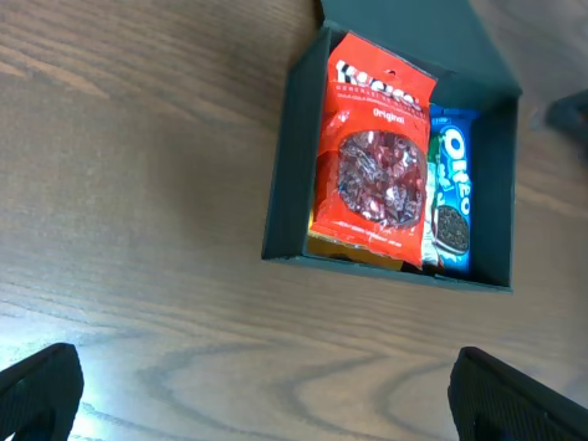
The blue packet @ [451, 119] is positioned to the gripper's right.
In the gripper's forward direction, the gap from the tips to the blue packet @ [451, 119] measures 33 cm.
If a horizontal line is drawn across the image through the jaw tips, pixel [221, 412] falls below it.
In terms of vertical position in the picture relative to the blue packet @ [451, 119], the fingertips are further down.
